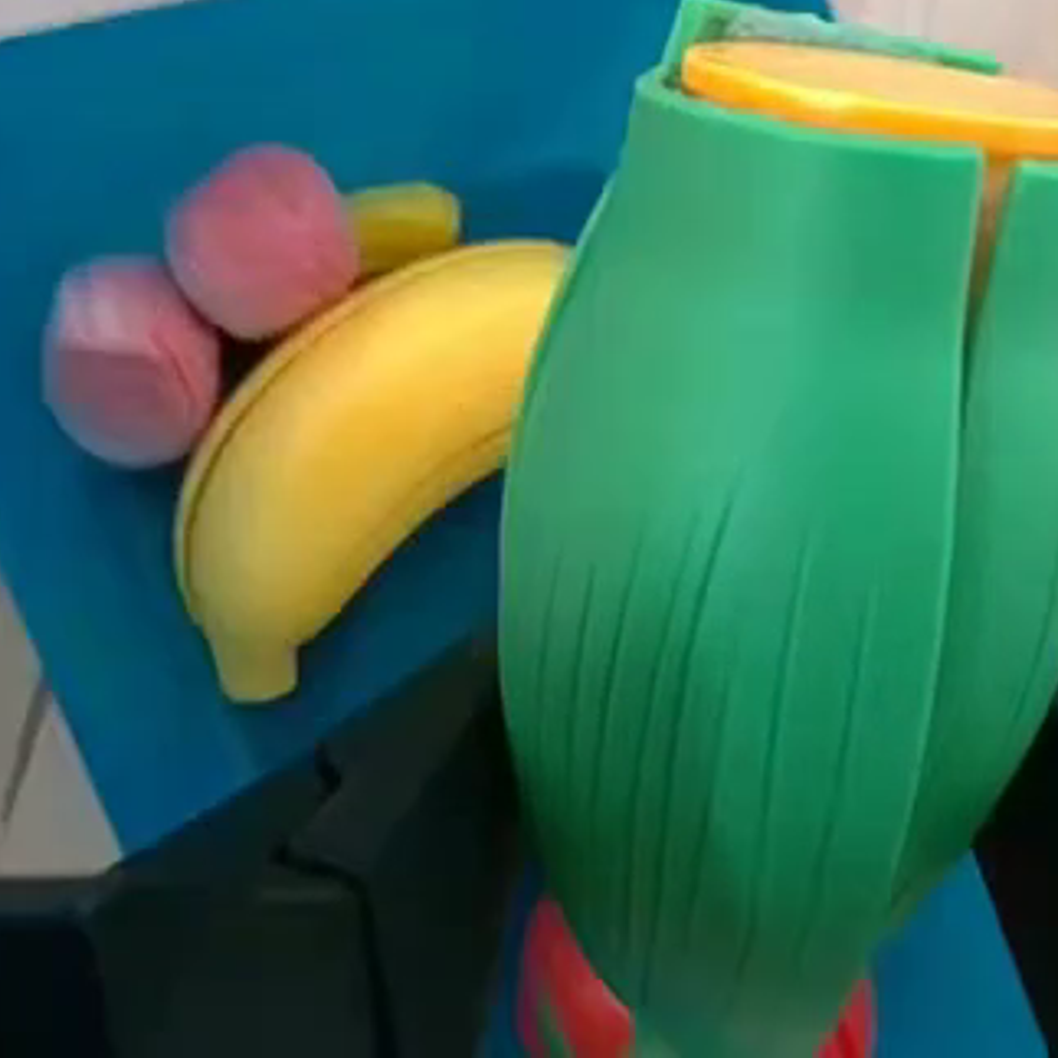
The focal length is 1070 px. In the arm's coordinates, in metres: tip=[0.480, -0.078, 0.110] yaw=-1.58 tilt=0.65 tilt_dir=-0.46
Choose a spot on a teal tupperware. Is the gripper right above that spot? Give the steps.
Teal tupperware: pixel (11, 155)
Spot straight below the gripper: (735, 644)
Offset right in the picture ≈ -0.090 m
Offset up in the picture ≈ 0.075 m
Picture right, in the arm's axes = (cos(yaw), sin(yaw)) = (cos(-1.58), sin(-1.58)) = (-0.009, -1.000)
Picture up, in the arm's axes = (-sin(yaw), cos(yaw)) = (1.000, -0.009)
Move = offset right * picture right + offset up * picture up = -0.090 * (-0.009, -1.000) + 0.075 * (1.000, -0.009) = (0.076, 0.089) m
Goal = tip + move = (0.480, -0.078) + (0.076, 0.089) = (0.556, 0.011) m
Length of the move = sqrt(0.076^2 + 0.089^2) = 0.117 m
Lined up (within 0.02 m)? 0.117 >= 0.02, so no
